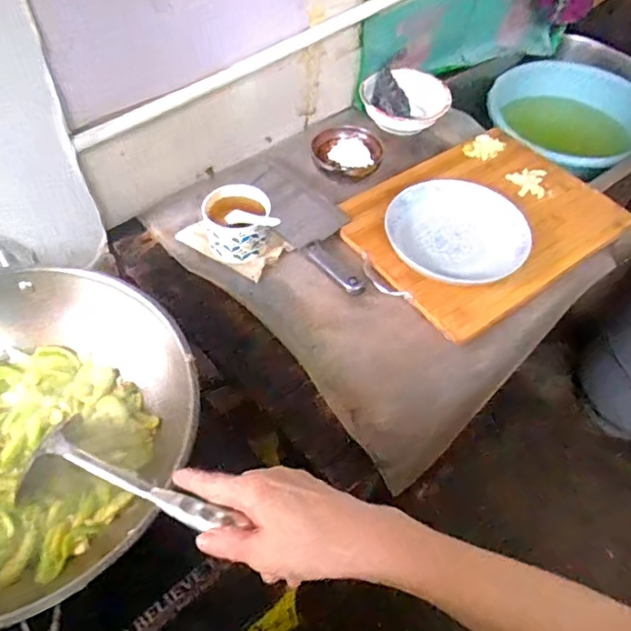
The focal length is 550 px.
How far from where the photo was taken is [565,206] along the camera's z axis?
2.709 ft

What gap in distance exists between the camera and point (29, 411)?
576mm

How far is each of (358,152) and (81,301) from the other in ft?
1.57

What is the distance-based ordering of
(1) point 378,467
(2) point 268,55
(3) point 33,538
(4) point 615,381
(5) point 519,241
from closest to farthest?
(3) point 33,538 < (1) point 378,467 < (5) point 519,241 < (2) point 268,55 < (4) point 615,381

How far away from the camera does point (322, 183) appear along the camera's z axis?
0.87 meters

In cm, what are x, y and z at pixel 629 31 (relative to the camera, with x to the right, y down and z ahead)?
(68.3, -61.8, 120.4)

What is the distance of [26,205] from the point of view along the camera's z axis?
668 millimetres

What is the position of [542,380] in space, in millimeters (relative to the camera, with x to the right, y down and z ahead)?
(618, 177, 1509)

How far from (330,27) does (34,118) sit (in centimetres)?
45.3

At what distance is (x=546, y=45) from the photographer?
1161 millimetres

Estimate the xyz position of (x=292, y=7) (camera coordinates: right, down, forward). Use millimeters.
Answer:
(-32, -430, 774)

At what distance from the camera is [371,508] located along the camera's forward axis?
34.8 centimetres

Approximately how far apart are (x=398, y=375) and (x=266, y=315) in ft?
0.60

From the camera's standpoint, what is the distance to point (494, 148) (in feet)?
2.92

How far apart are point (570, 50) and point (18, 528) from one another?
1272 millimetres

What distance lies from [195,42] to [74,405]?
1.574 feet

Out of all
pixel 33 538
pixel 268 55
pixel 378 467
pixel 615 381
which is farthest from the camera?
pixel 615 381

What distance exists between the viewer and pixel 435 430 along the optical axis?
0.64 metres

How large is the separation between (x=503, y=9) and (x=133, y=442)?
39.89 inches

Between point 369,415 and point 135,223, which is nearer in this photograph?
point 369,415

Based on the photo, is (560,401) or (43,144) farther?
(560,401)

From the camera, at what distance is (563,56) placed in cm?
118.0

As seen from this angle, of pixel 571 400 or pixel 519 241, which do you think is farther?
pixel 571 400
